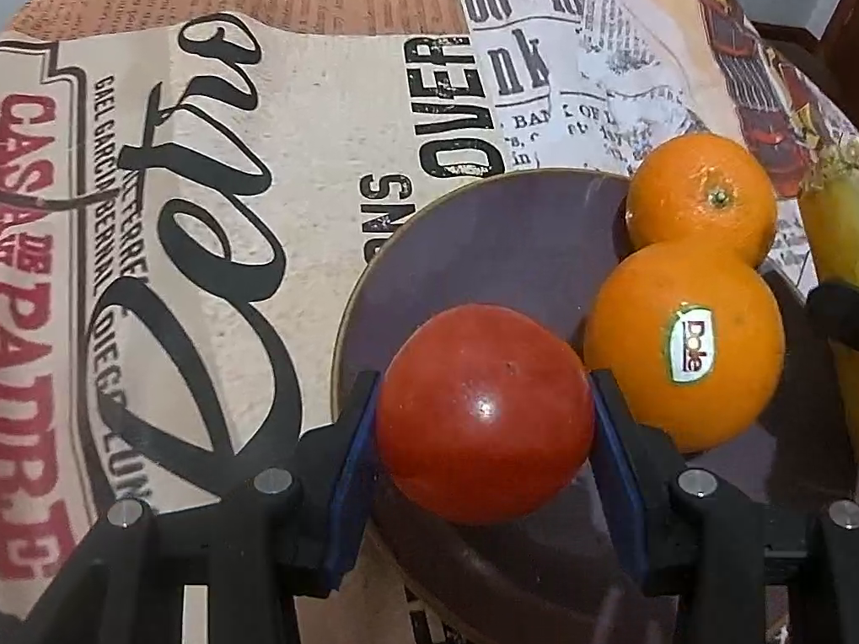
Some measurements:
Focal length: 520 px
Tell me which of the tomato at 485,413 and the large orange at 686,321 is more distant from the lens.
The large orange is the farther one.
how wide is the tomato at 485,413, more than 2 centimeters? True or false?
true
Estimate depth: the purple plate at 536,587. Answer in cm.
12.2 centimeters from the camera.
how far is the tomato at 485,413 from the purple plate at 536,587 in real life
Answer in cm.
That's roughly 7.3 centimeters.
